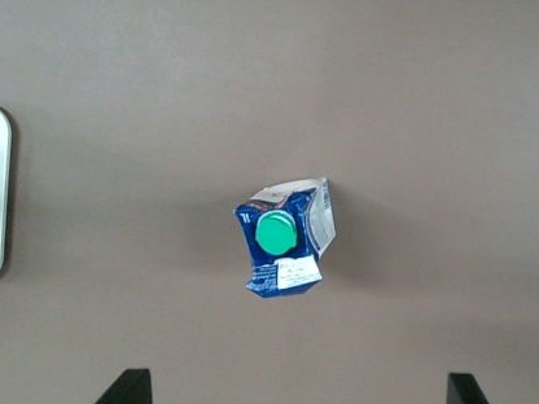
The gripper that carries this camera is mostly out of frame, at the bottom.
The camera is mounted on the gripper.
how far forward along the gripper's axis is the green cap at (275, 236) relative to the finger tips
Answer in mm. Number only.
246
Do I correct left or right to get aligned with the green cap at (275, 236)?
left
